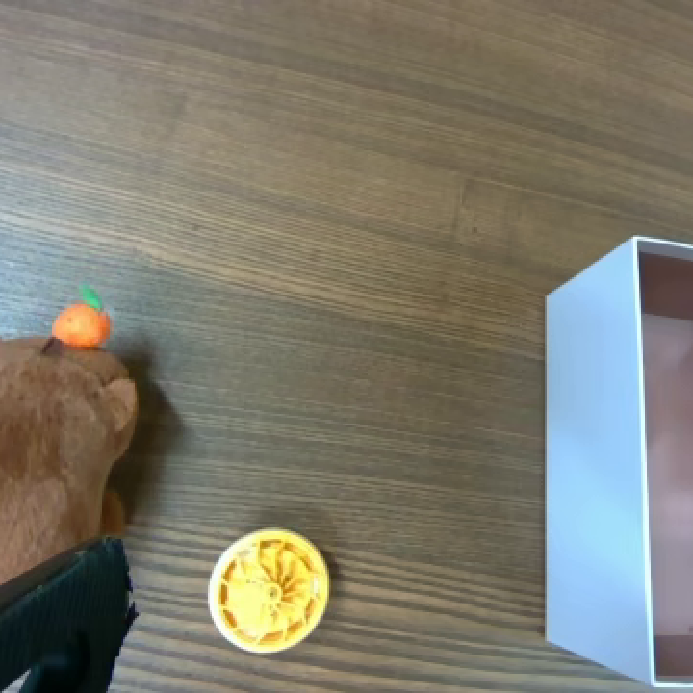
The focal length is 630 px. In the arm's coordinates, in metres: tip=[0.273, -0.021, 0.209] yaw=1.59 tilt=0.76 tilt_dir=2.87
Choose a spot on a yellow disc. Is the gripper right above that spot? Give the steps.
Yellow disc: pixel (268, 590)
Spot straight below the gripper: (305, 533)
Error right in the image ≈ -0.016 m
Error up in the image ≈ -0.023 m
Image right, in the arm's axes = (cos(yaw), sin(yaw)) = (cos(1.59), sin(1.59)) = (-0.019, 1.000)
Image up, in the arm's axes = (-sin(yaw), cos(yaw)) = (-1.000, -0.019)
Move = error right × image right + error up × image up = -0.016 × (-0.019, 1.000) + (-0.023) × (-1.000, -0.019) = (0.023, -0.016) m
New position = tip + move = (0.273, -0.021) + (0.023, -0.016) = (0.296, -0.037) m
Distance to move = √(0.023² + (-0.016)²) = 0.028 m
Lined up (within 0.02 m)? 0.028 ≥ 0.02, so no
